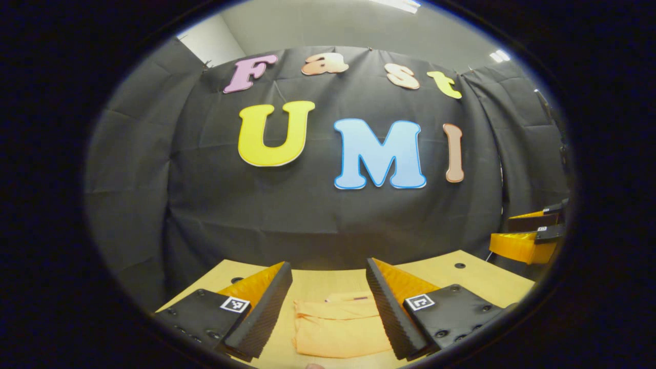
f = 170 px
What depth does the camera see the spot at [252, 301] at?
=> 6.6 centimetres
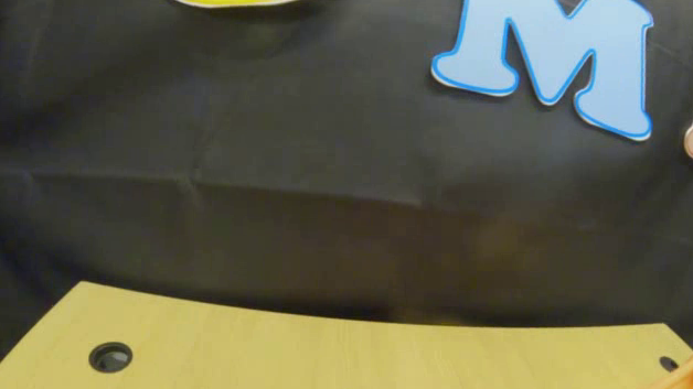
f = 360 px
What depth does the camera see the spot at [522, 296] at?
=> 48.5 centimetres
